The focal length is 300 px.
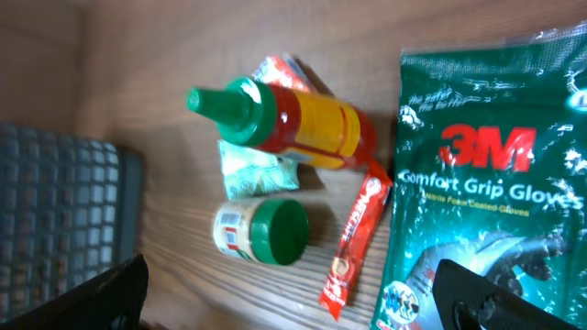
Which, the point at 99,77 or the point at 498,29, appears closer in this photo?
the point at 498,29

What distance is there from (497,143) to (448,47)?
0.092 m

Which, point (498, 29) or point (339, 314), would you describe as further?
point (339, 314)

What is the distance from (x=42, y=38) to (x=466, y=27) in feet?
3.156

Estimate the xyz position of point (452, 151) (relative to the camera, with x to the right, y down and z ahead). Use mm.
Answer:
(123, -9, 224)

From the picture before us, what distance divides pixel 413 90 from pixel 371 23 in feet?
0.300

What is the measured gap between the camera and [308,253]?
32.0 cm

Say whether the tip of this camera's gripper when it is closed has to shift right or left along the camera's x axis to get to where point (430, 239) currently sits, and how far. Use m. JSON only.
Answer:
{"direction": "right", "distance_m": 0.110}

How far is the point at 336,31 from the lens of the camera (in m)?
0.312

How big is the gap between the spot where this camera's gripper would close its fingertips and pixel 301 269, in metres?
0.245

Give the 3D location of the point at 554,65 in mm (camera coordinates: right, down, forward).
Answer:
(164, -61, 184)

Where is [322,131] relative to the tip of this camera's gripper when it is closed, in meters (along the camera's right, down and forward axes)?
(0.021, -0.056, 0.104)

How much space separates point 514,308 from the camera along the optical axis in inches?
2.49

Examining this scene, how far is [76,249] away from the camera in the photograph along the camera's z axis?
18.47 inches

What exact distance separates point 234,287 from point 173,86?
0.339 metres

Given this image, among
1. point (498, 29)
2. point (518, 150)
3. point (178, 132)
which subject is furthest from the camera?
point (178, 132)

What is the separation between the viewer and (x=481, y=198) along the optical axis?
212 millimetres

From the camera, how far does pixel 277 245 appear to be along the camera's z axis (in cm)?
27.9

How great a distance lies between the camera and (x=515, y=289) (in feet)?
0.654

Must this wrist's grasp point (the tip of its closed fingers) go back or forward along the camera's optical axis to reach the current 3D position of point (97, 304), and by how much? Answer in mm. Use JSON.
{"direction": "back", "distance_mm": 24}

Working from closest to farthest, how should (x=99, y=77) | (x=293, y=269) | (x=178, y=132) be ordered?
(x=293, y=269), (x=178, y=132), (x=99, y=77)

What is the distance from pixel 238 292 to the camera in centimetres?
38.3

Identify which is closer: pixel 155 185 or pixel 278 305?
pixel 278 305

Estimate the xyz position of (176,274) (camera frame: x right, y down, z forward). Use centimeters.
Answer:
(-18.2, 17.6, 47.1)

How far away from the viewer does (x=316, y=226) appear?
1.034 ft

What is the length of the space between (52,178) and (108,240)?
0.458 feet

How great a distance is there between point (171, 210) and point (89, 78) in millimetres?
505
